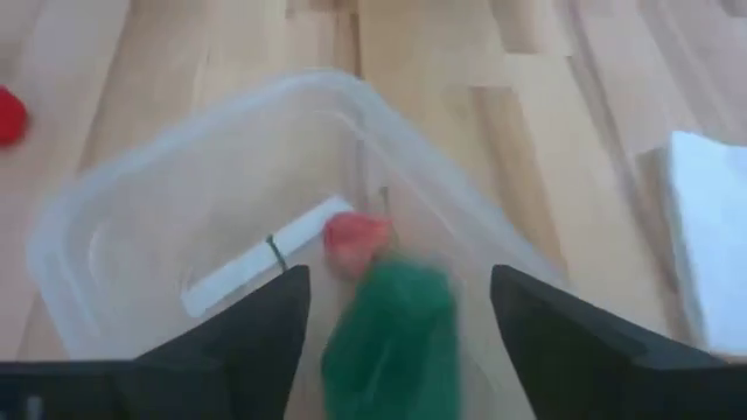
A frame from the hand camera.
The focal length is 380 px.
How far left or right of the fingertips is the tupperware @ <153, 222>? 10.8 centimeters left, roughly.
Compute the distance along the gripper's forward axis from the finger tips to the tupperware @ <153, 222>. 6.0 centimeters along the approach axis.
